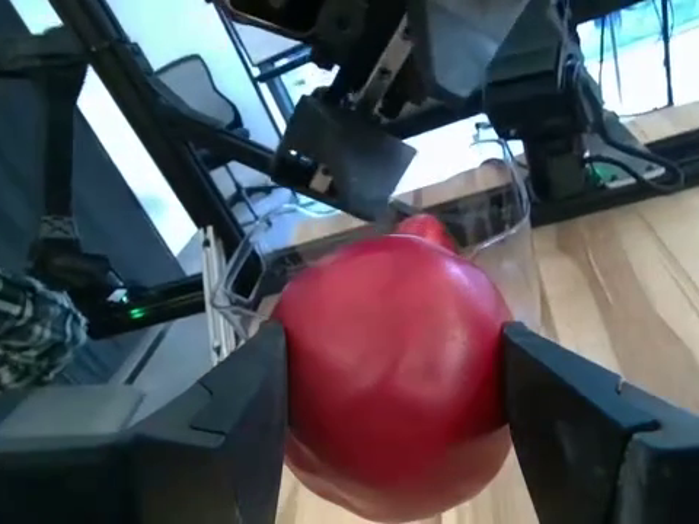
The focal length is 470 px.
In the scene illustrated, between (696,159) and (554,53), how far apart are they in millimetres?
180

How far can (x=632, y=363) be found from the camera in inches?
11.86

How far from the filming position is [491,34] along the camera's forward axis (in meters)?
0.16

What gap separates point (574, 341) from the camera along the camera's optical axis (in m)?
0.33

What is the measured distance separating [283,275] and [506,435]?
45.6cm

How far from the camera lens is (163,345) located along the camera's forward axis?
2267 millimetres

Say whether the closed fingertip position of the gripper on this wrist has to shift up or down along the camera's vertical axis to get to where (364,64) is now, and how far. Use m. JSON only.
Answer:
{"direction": "up", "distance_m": 0.107}

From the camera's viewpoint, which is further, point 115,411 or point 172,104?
point 115,411

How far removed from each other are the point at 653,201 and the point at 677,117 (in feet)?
0.50

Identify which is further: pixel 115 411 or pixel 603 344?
pixel 115 411

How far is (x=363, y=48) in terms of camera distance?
209mm

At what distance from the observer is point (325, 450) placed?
0.10m

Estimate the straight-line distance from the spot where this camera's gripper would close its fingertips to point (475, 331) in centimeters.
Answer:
1.6

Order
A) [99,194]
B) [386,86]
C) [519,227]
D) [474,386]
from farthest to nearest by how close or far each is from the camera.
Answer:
[99,194] > [519,227] > [386,86] > [474,386]

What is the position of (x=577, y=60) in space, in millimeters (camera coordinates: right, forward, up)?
(192, 390, 169)

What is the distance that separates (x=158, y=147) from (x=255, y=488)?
46.7 centimetres

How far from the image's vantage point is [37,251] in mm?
585

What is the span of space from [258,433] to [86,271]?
0.64 metres

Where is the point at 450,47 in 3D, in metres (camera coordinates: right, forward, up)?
(0.031, 0.145, 0.067)

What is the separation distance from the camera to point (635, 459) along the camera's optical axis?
5.9cm

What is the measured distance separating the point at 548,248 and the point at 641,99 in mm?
2342

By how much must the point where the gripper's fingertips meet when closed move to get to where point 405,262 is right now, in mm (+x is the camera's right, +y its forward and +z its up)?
(0, 1, 19)

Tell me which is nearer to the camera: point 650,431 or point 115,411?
point 650,431

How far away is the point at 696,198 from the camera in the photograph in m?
0.41

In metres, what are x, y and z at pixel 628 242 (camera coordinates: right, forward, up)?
(0.239, 0.396, 0.017)

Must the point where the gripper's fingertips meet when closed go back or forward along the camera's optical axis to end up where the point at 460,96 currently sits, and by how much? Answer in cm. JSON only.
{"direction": "forward", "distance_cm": 3.1}

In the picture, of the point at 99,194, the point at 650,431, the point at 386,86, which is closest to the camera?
the point at 650,431
